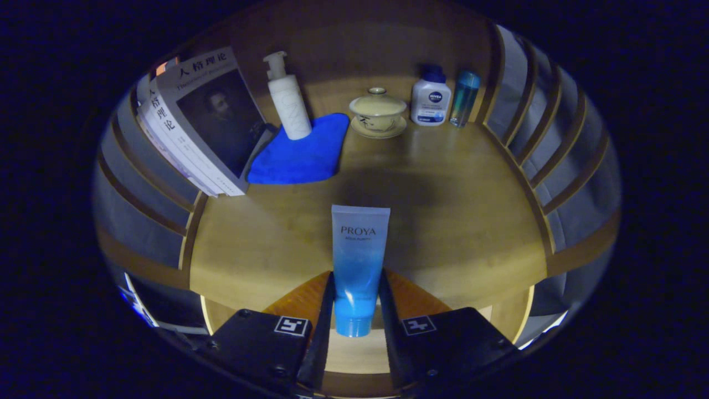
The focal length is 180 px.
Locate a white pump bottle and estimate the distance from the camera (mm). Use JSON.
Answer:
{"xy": [288, 97], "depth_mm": 195}

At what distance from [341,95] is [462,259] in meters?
0.304

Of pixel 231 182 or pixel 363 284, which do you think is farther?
pixel 231 182

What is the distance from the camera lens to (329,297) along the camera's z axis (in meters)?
0.103

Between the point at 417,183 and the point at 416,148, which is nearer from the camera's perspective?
the point at 417,183

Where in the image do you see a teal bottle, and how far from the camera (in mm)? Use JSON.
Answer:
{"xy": [464, 97], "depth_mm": 203}

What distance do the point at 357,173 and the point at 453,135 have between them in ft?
0.605

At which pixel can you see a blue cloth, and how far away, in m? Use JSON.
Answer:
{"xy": [302, 152], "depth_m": 0.227}

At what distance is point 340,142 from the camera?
0.793ft

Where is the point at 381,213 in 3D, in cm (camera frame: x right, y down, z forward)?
(1.4, 0.8, 11.2)

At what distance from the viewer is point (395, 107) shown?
198mm

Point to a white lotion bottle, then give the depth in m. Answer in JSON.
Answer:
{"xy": [430, 100], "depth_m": 0.207}

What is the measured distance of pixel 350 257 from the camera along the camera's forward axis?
0.115m

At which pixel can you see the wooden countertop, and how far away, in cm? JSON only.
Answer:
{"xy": [460, 221], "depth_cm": 17.0}

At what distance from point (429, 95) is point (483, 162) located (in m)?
0.139

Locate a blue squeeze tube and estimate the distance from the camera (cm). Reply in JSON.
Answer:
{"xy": [358, 260], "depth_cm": 11.5}

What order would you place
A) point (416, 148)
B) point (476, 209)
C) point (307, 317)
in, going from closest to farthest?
point (307, 317) < point (476, 209) < point (416, 148)

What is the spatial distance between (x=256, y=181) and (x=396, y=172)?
0.191 m

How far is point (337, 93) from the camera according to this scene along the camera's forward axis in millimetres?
230

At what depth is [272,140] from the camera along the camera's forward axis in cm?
25.8

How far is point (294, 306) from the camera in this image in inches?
3.14

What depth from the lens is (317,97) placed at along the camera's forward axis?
232 millimetres

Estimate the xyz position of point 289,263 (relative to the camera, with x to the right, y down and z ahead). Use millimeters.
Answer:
(-72, 72, 164)
